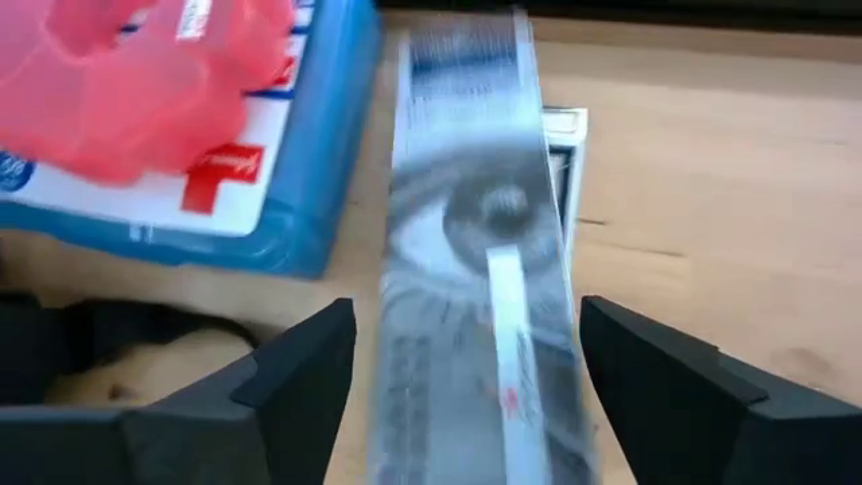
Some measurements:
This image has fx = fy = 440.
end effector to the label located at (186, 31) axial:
0.058 m.
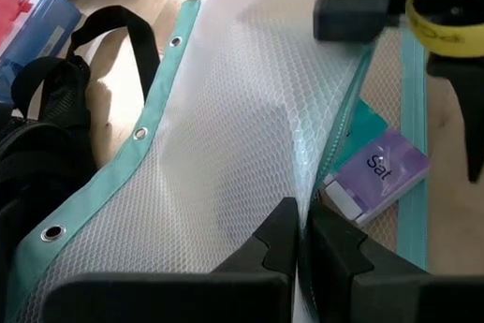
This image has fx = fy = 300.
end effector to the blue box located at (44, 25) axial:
0.306 m.
